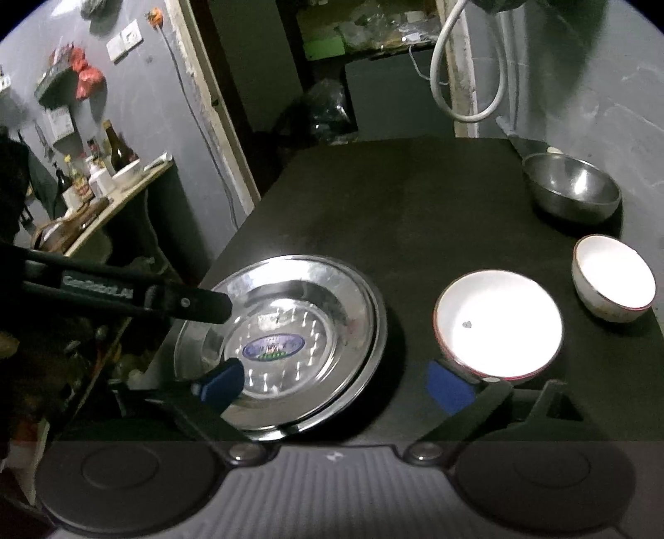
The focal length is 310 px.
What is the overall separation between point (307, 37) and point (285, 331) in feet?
6.675

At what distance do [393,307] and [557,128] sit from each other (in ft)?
1.406

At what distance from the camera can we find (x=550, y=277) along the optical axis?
8.97 inches

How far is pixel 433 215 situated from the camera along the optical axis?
32.6 centimetres

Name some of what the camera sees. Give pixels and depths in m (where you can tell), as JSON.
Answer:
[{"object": "smaller white bowl", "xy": [612, 276]}, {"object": "large white bowl", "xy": [498, 324], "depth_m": 0.188}, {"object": "steel bowl", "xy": [570, 191], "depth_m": 0.270}]

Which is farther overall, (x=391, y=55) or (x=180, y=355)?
(x=391, y=55)

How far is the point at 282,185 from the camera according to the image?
472mm

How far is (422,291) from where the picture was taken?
0.827ft

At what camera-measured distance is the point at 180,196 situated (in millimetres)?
1027

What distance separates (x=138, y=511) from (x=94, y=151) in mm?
1412

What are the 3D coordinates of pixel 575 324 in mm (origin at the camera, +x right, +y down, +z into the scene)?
(188, 30, 190)

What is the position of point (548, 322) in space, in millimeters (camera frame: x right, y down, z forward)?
(134, 23, 163)

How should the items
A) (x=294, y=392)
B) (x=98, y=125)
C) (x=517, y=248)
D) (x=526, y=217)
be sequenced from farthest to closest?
(x=98, y=125), (x=526, y=217), (x=517, y=248), (x=294, y=392)

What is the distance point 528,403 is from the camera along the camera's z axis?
7.4 centimetres

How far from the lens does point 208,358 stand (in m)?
0.228

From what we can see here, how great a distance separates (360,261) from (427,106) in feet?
3.170

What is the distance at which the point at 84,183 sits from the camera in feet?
2.870

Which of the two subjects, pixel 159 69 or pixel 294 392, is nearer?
pixel 294 392
